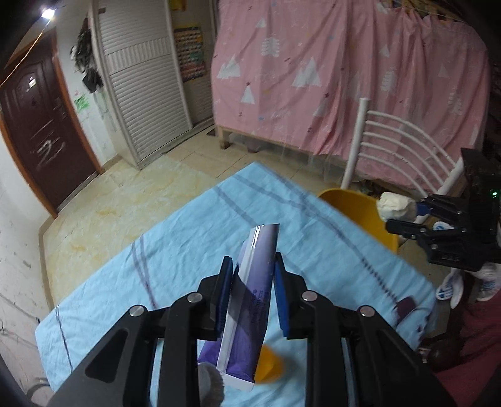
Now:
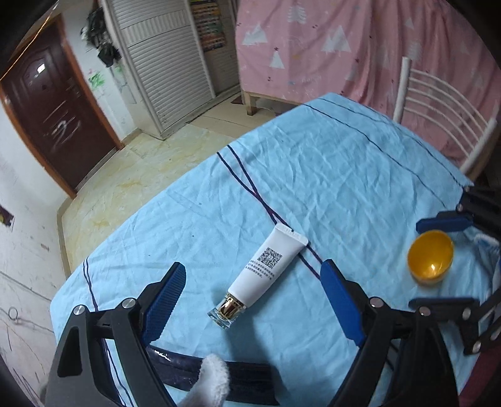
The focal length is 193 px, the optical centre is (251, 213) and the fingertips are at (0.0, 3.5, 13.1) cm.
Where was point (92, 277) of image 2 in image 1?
[61, 320]
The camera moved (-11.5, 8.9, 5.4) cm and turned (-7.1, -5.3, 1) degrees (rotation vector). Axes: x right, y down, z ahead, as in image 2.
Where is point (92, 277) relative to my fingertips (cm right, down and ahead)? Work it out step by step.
In image 1: (61, 320)
Lens distortion: too large to triangulate
Depth ≈ 14.5 cm
Right of the camera ≈ -17.2 cm
Down from the camera ≈ 6.9 cm
From the fingertips = (right, down, depth) - fingertips = (-17.2, 6.9, 14.5) - (0.0, 3.5, 13.1) = (-17.2, 3.4, 1.4) cm
Is that point where the fingertips would close? no
